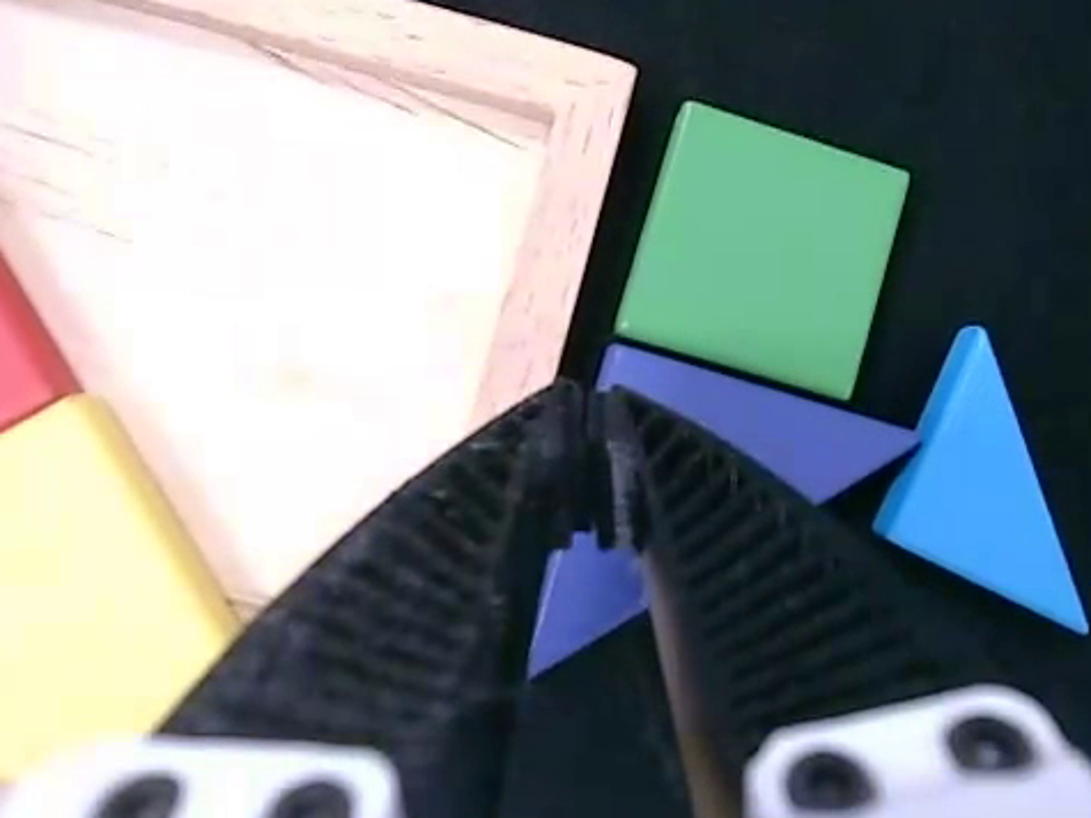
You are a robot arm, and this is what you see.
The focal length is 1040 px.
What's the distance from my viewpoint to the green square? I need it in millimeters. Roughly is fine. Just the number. 150
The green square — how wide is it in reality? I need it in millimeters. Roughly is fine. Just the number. 35
